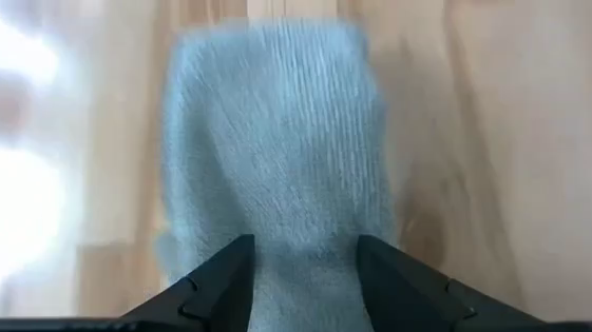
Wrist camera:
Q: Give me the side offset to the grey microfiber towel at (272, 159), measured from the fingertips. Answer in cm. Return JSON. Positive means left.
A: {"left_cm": 1.3}
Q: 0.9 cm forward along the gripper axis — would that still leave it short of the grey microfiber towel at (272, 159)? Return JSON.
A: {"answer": true}
